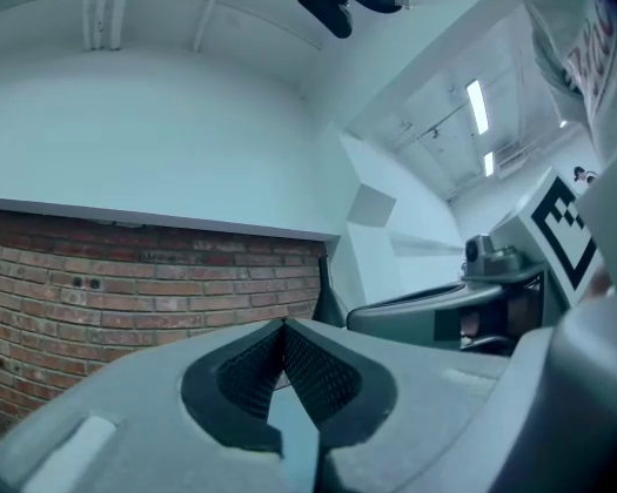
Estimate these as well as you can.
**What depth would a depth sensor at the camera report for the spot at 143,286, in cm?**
46.5 cm.

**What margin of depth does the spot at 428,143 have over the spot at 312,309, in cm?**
170.9 cm.

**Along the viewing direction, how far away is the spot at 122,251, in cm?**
44.4 cm.

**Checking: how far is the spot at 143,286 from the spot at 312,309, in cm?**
72.9 cm.

